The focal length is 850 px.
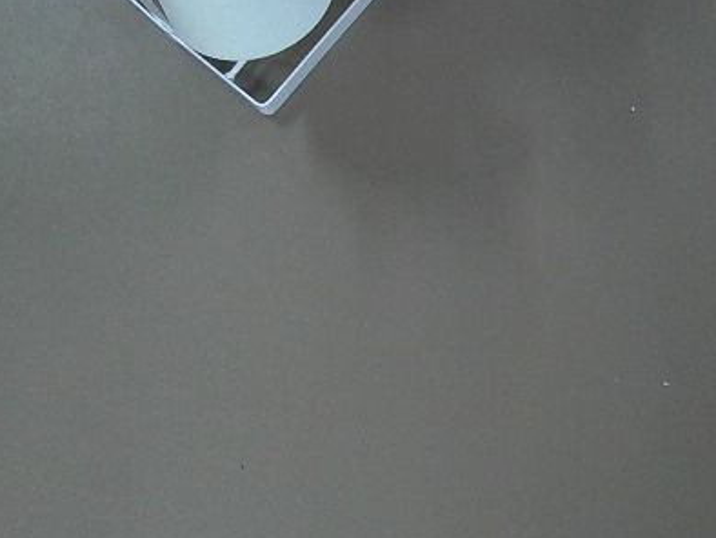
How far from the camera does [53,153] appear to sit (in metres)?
0.465

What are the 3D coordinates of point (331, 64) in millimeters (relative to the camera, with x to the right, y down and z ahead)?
(-14, -108, 451)

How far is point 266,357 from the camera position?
435 millimetres

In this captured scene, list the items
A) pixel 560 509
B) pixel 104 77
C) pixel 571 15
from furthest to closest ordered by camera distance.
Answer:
pixel 104 77 → pixel 571 15 → pixel 560 509

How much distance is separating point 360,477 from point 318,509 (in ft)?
0.086

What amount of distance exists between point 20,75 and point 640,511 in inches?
15.54

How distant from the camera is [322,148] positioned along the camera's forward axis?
17.54 inches

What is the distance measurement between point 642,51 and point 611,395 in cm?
17.7

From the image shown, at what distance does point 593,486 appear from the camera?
1.324 feet

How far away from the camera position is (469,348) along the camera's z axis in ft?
1.382

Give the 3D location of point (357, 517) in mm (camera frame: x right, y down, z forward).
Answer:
(0, 123, 417)

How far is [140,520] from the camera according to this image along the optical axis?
1.417ft

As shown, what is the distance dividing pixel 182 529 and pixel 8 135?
0.749 feet

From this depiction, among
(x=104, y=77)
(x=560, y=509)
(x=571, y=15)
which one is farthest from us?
(x=104, y=77)

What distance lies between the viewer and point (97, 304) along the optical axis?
0.450 metres

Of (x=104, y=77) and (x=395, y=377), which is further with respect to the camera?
(x=104, y=77)

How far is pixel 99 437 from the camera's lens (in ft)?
1.445

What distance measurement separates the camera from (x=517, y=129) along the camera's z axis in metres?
0.433

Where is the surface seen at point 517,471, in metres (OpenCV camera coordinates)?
(0.078, 0.100, 0.410)

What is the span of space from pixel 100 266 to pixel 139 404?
0.246ft

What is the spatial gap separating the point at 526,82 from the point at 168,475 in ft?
0.890

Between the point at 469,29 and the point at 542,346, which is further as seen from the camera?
the point at 469,29

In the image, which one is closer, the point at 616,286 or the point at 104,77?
the point at 616,286
